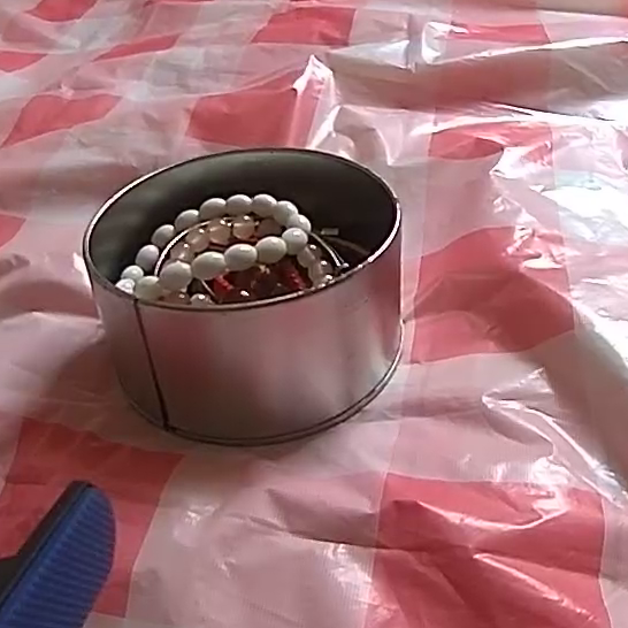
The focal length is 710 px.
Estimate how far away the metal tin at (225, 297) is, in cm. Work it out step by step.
Physical size ≈ 8.7 cm
Edge pixels: (96, 300), (400, 293)
Size in pixels = √((400 − 96)² + (300 − 293)²) = 304 px
Depth = focal length × physical size ÷ size in pixels = 710 × 8.7 ÷ 304 = 20.3 cm
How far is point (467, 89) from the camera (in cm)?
34.9
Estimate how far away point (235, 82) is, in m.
0.35
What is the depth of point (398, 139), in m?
0.32
